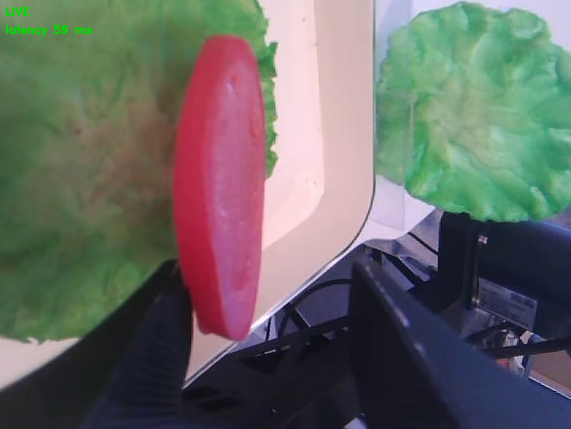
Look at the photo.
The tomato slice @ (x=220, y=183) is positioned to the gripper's left.
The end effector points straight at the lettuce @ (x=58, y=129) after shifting 5cm to the left and 3cm up.
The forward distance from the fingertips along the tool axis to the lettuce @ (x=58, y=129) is 2cm.
